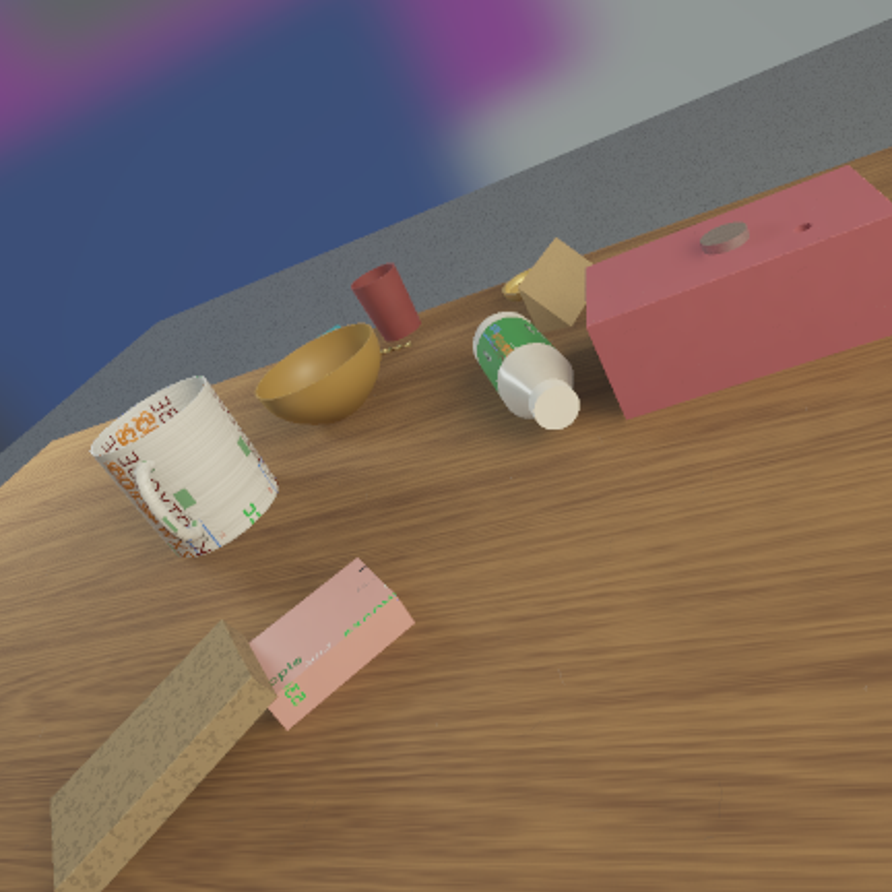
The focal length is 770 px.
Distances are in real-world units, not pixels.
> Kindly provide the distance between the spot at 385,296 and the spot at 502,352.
284 millimeters
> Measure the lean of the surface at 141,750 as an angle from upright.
79°
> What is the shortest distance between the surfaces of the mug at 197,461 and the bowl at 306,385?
36 millimeters
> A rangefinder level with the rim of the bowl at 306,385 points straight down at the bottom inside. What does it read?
47 millimeters
